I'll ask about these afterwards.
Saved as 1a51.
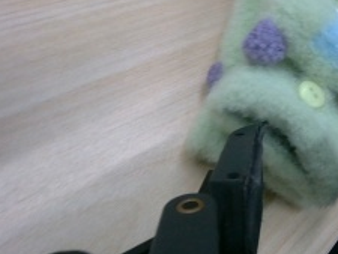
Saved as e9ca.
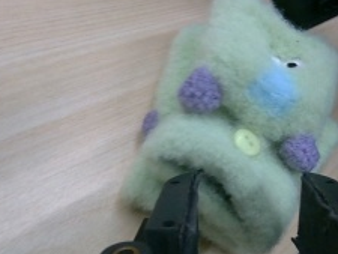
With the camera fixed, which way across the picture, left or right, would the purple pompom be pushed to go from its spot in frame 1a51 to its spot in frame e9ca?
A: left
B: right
A
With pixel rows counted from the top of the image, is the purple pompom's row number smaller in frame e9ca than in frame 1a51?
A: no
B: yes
A
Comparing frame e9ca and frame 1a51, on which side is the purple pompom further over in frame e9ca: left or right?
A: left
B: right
A
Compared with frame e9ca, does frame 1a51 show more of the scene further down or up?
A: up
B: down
B
